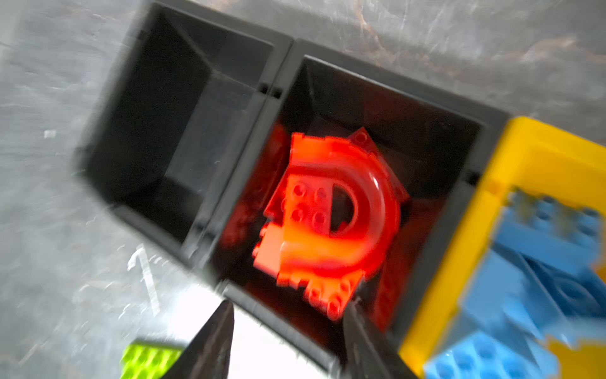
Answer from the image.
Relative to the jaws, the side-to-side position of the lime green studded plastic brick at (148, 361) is 0.14 m to the left.
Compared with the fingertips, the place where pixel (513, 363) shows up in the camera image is lower.
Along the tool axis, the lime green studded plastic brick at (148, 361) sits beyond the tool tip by 0.05 m.
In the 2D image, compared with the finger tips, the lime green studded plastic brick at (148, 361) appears lower.
